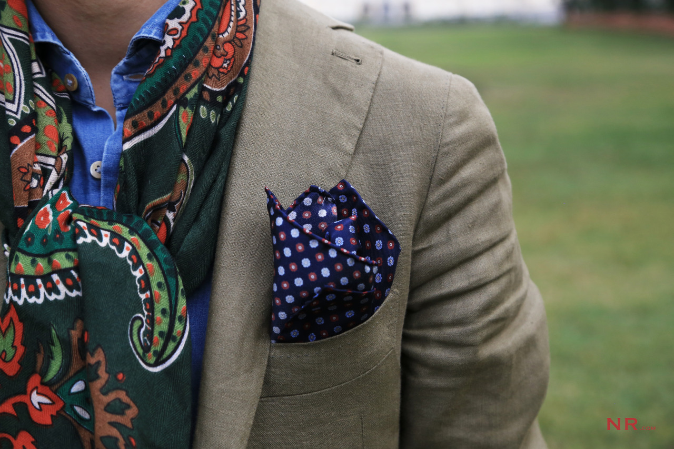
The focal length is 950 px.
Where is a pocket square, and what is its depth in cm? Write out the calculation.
Pixel: (328, 263)
Edges: (312, 340), (343, 180)
Size in pixels = √((343 - 312)² + (340 - 180)²) = 163 px
Physical size ≈ 12.2 cm
Depth = focal length · physical size / size in pixels = 950 · 12.2 / 163 = 71.1 cm
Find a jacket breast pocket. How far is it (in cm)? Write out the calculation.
Pixel: (331, 355)
Edges: (263, 389), (396, 324)
Size in pixels = √((396 - 263)² + (389 - 324)²) = 148 px
Physical size ≈ 11.6 cm
Depth = focal length · physical size / size in pixels = 950 · 11.6 / 148 = 74.5 cm
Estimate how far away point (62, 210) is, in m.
0.728
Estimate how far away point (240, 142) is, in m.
0.753
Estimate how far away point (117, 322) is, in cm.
71.2
